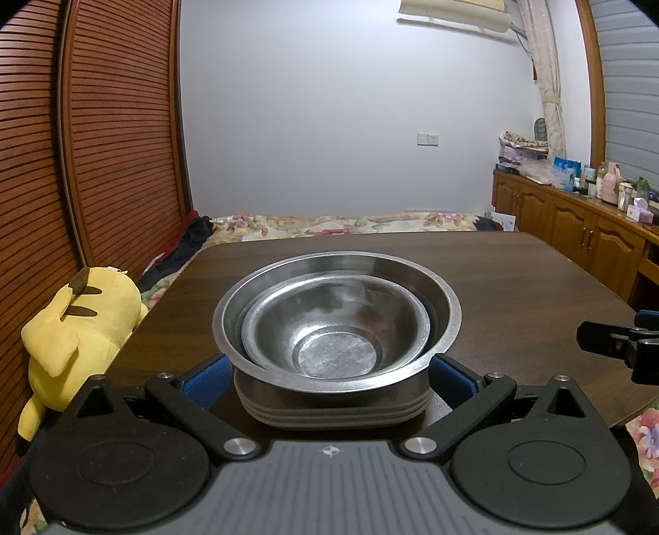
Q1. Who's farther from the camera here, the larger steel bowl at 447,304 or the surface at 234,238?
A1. the surface at 234,238

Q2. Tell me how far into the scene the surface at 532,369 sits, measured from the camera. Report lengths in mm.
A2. 226 millimetres

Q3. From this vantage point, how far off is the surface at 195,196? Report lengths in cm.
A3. 212.0 centimetres

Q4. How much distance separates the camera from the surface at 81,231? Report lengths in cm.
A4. 60.5 centimetres

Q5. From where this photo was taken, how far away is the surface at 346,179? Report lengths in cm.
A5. 209.4 centimetres

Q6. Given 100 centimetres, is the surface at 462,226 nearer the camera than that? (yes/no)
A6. no

